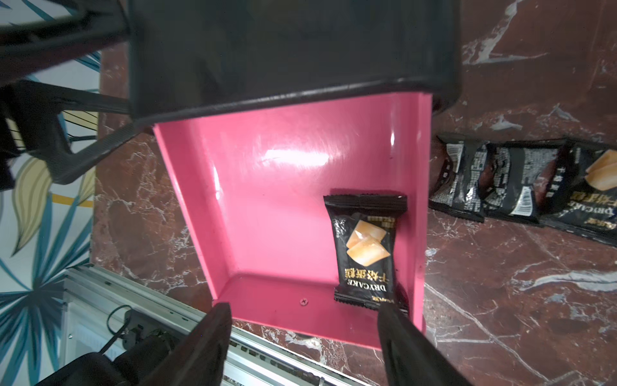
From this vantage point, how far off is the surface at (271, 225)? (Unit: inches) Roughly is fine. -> Estimated at 7 in.
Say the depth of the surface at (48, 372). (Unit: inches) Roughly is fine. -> Roughly 19 in.
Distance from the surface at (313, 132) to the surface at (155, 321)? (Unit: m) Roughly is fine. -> About 0.45 m, straight-line.
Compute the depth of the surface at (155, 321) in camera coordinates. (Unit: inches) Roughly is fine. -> Depth: 15 in.
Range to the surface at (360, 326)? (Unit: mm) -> Estimated at 157 mm.
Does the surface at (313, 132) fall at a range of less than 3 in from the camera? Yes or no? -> no
